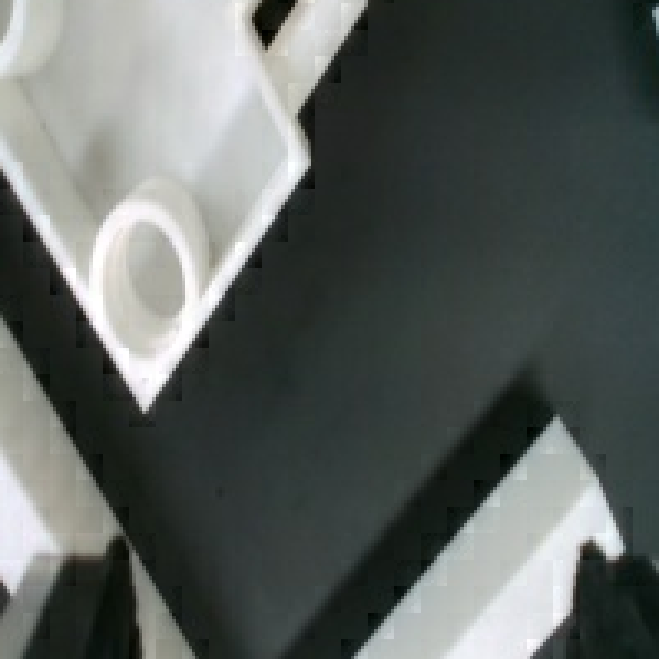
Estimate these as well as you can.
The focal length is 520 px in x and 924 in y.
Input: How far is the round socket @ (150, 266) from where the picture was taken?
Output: 0.189 m
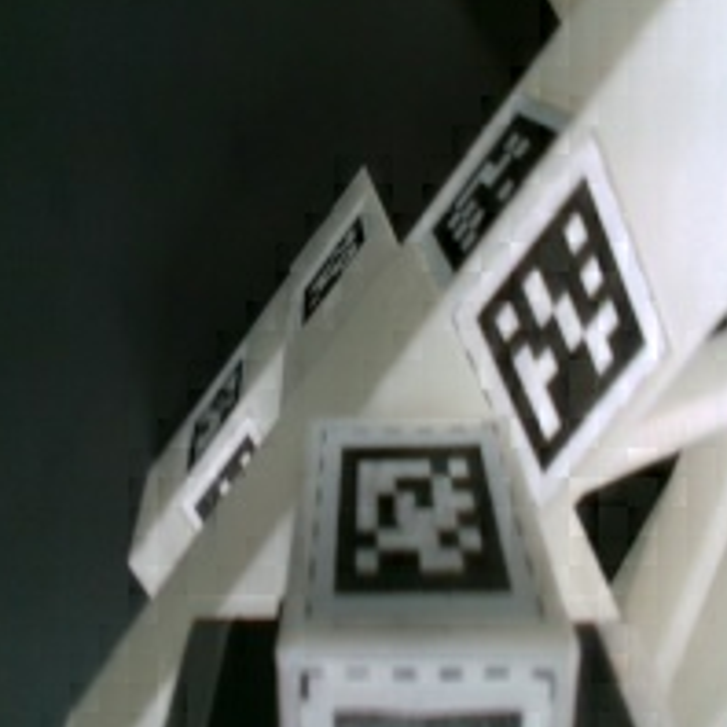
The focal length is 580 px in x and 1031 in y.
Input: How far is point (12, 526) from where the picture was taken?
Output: 0.194 m
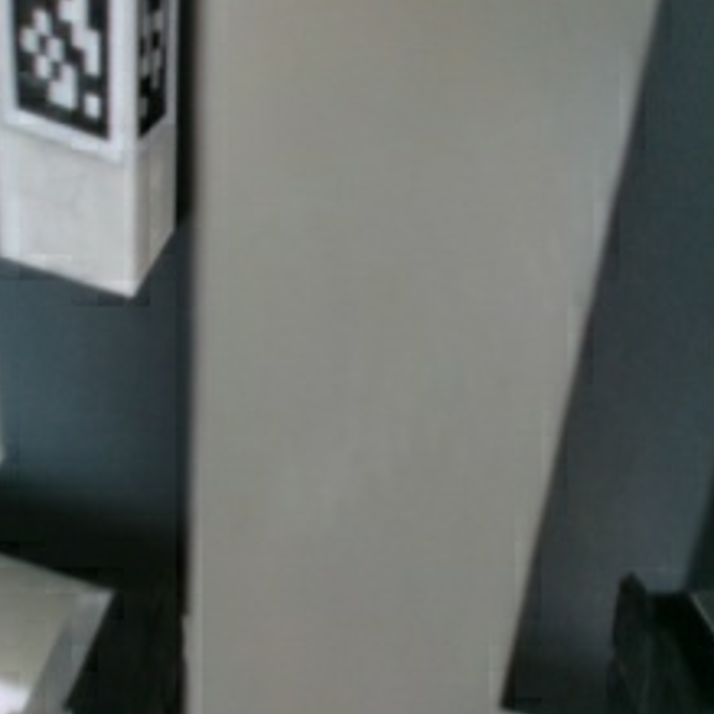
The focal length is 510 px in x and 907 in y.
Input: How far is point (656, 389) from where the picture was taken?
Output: 0.148 m
